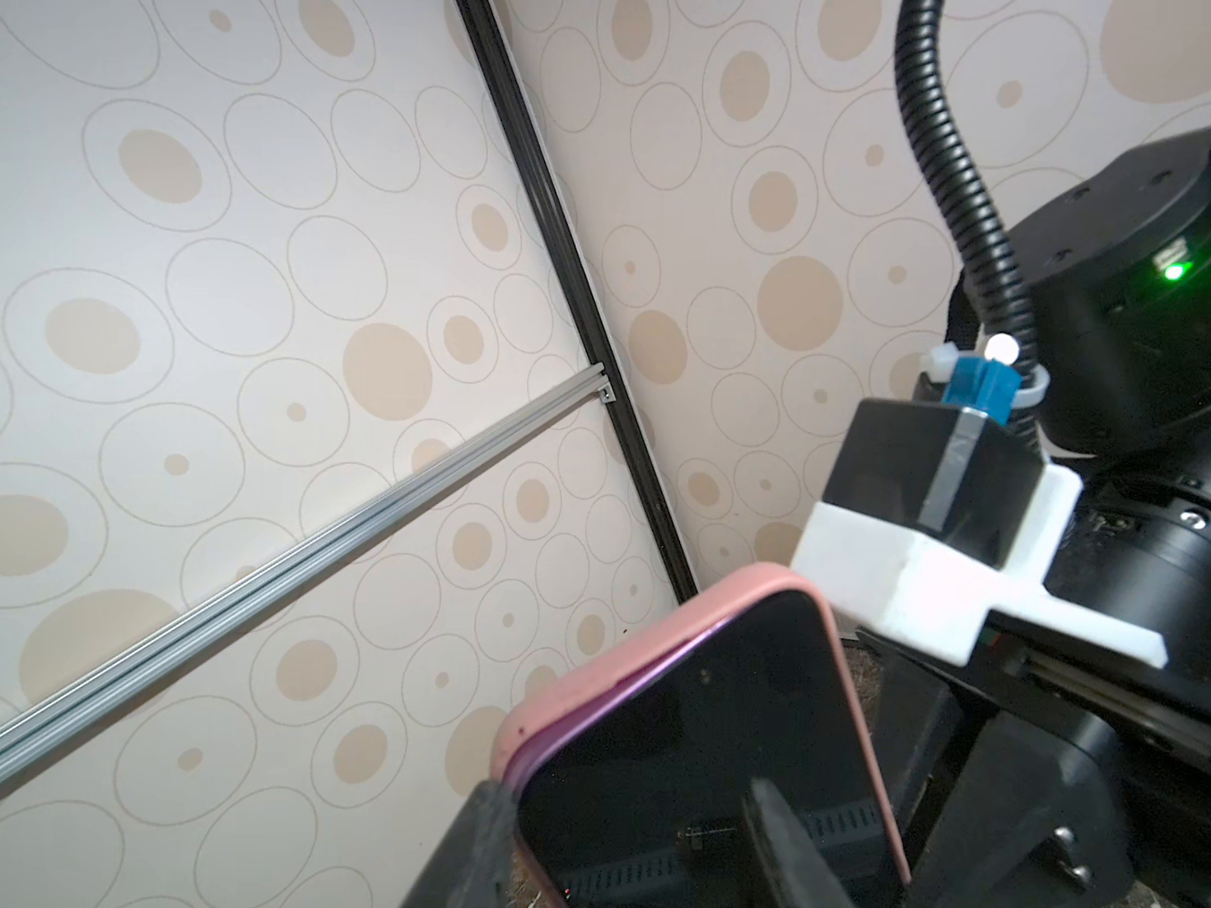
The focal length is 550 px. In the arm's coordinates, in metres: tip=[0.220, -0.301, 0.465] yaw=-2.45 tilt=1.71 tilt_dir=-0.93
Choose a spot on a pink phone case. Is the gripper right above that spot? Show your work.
Pink phone case: pixel (614, 676)
Where the gripper would land: (618, 814)
Offset right in the picture ≈ 0.006 m
Offset up in the picture ≈ 0.011 m
Picture right, in the arm's axes = (cos(yaw), sin(yaw)) = (cos(-2.45), sin(-2.45)) = (-0.770, -0.638)
Picture up, in the arm's axes = (-sin(yaw), cos(yaw)) = (0.638, -0.770)
Move = offset right × picture right + offset up × picture up = 0.006 × (-0.770, -0.638) + 0.011 × (0.638, -0.770) = (0.002, -0.012) m
Target = tip + move = (0.220, -0.301) + (0.002, -0.012) = (0.222, -0.313) m
Length of the move = √(0.002² + (-0.012)²) = 0.012 m
Lined up (within 0.02 m)? 0.012 < 0.02, so yes
